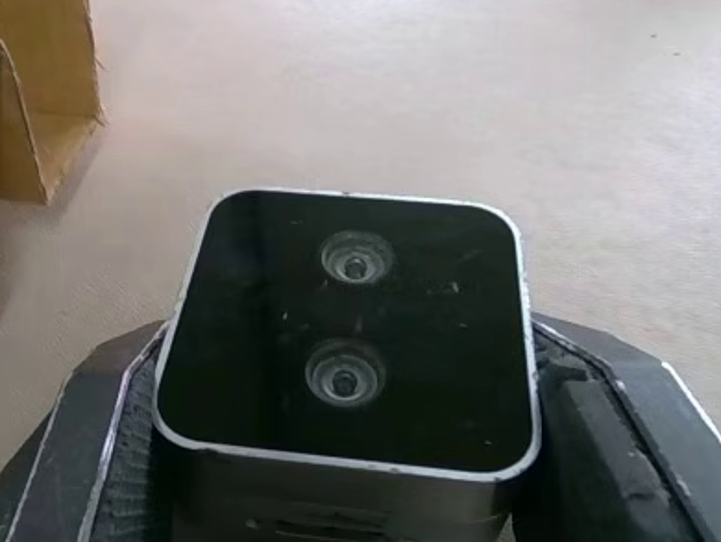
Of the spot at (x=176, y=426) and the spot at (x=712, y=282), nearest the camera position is the spot at (x=176, y=426).
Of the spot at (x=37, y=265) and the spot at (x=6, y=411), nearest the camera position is the spot at (x=6, y=411).
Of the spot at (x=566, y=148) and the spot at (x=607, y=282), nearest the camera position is the spot at (x=607, y=282).
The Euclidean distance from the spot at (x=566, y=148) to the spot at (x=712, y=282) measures 4 centimeters.
